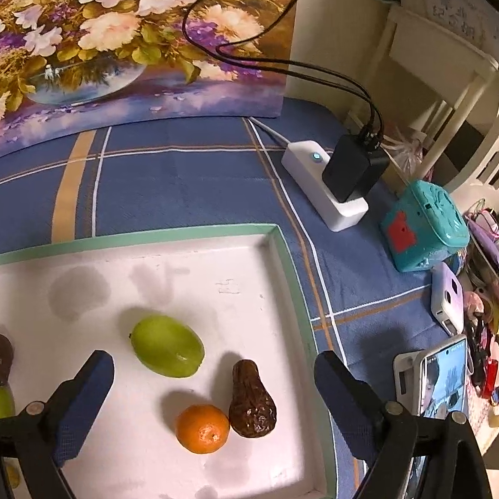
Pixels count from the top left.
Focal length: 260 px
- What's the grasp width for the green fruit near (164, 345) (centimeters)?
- 4.8 centimeters.
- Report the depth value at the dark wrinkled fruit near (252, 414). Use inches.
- 5.8 inches.
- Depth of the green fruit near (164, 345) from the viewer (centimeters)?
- 15.8 centimeters.
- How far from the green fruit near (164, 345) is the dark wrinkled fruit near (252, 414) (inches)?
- 2.8 inches.
